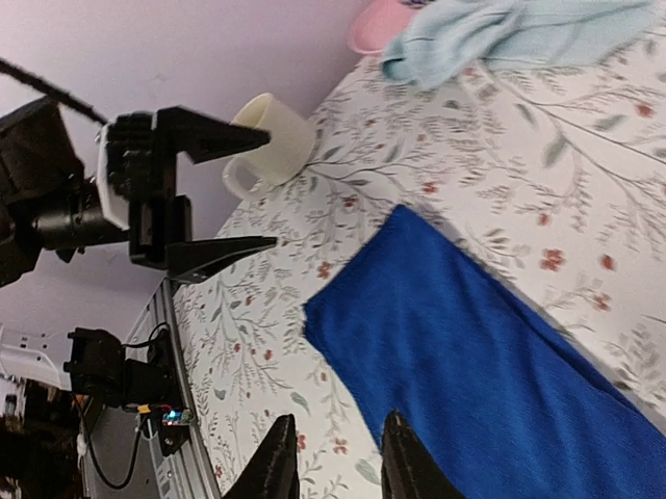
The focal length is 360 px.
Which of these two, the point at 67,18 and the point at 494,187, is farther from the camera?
the point at 67,18

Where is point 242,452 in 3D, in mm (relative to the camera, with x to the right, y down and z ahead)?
(-93, 209, 310)

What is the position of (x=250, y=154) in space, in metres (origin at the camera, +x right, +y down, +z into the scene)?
(-0.101, -0.111, 0.407)

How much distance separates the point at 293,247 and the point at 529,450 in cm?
30.1

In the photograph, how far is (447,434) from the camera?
200mm

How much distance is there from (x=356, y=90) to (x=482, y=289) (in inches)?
13.05

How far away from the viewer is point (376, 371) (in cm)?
25.2

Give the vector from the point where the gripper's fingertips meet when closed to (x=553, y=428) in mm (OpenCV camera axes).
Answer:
(124, 52, 65)

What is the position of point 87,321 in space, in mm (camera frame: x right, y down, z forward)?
(-488, 148, 574)

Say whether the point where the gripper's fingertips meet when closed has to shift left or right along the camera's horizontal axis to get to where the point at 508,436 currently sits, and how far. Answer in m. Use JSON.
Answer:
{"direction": "right", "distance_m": 0.102}

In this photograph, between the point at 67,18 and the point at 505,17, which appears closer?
the point at 505,17

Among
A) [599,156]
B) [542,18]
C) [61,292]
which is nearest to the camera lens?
[599,156]

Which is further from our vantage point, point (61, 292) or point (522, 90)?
point (61, 292)

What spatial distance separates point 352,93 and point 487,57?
20.1 cm

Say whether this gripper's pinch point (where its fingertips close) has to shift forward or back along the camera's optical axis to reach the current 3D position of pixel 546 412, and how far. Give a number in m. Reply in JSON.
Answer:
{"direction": "forward", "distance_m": 0.072}

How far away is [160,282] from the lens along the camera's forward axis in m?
0.610

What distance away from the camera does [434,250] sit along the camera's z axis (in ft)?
0.865

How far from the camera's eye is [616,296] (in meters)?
0.169

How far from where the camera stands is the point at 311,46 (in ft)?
1.634

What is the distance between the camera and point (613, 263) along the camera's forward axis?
17.7 centimetres

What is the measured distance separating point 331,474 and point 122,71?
0.539 meters

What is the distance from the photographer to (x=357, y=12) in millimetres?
493

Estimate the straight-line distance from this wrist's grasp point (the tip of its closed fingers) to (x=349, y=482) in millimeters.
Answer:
188

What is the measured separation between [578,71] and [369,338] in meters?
0.297

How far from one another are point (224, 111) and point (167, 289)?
12.63 inches

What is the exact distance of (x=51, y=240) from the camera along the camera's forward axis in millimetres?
225

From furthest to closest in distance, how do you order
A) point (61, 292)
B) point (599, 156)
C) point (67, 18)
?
1. point (61, 292)
2. point (67, 18)
3. point (599, 156)
